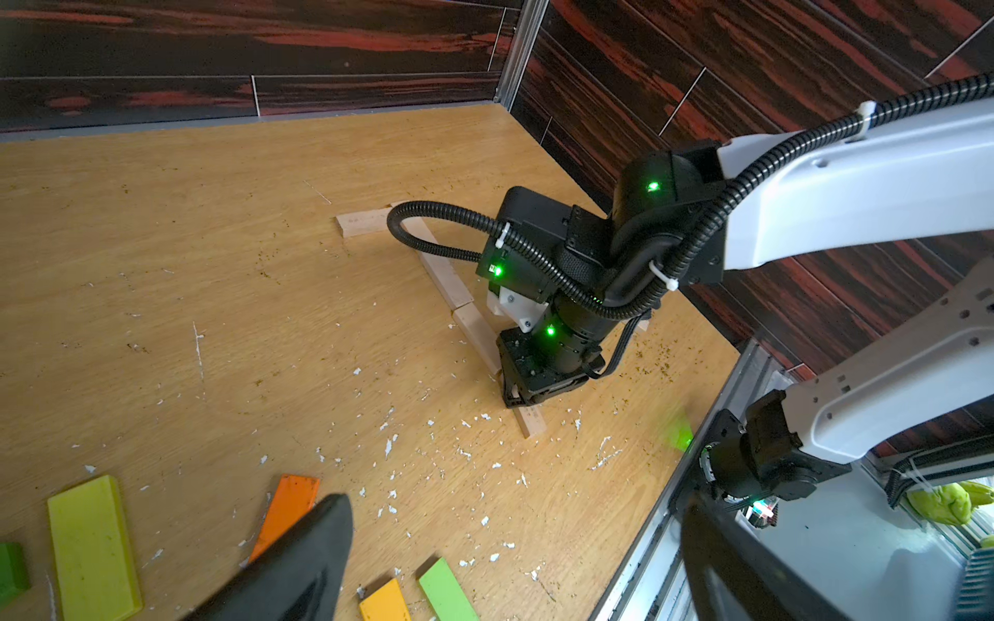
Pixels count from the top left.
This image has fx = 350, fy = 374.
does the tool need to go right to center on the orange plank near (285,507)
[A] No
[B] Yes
A
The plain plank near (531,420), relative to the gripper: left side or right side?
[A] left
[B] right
B
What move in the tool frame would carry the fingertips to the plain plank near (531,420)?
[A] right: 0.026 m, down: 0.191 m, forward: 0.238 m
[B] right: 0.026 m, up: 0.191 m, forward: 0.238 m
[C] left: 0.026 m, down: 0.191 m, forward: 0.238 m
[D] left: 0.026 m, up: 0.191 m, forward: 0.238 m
A
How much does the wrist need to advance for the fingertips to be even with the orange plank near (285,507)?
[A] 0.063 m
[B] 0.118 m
B
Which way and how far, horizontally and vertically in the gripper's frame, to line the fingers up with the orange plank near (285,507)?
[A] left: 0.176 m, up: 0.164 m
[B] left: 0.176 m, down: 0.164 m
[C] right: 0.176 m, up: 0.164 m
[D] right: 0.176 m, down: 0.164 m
B
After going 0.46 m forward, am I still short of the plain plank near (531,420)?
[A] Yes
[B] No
B
